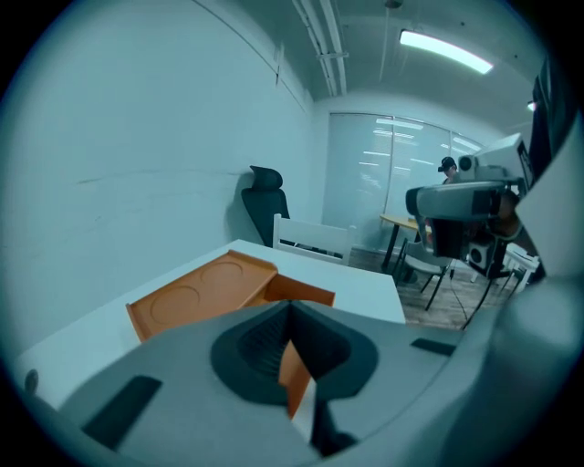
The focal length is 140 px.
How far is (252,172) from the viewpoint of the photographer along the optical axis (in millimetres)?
961

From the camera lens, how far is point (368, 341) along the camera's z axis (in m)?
0.044

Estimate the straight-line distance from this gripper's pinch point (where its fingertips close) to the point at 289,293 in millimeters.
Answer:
166

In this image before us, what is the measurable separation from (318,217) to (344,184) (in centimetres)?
73.2

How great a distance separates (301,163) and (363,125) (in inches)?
51.68

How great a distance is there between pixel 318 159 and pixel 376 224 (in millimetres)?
1497

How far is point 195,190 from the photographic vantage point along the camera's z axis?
1.962ft

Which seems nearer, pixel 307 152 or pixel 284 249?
pixel 284 249

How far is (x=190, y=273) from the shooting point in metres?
0.230

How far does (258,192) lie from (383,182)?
2.068 meters

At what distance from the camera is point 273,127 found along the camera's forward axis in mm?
1069

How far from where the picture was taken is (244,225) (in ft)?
3.234

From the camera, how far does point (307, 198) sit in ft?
7.396

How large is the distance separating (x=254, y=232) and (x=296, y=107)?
64.74 inches

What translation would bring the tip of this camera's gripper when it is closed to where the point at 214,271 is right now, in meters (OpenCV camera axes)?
(-0.157, 0.024, 0.140)

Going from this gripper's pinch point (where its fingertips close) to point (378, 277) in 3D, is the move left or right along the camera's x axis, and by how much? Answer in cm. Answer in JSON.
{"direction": "right", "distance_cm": 24.2}

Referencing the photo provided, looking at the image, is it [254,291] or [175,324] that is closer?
[175,324]

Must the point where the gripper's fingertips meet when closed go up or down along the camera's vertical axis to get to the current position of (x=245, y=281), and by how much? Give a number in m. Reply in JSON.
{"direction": "down", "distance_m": 0.034}

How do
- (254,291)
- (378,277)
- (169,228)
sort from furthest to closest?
(169,228), (378,277), (254,291)

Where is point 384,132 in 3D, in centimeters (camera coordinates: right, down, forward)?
(153.1, -162.0, 165.7)

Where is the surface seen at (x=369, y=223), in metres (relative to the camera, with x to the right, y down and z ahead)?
(1.351, -0.153, 2.142)

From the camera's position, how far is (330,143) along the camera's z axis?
6.665 feet

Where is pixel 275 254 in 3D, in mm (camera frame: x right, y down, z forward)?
(-51, 75, 482)

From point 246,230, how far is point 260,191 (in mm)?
309

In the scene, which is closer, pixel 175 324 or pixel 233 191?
pixel 175 324

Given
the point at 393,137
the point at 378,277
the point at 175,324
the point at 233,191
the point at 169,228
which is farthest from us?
the point at 393,137

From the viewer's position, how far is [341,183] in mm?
2156
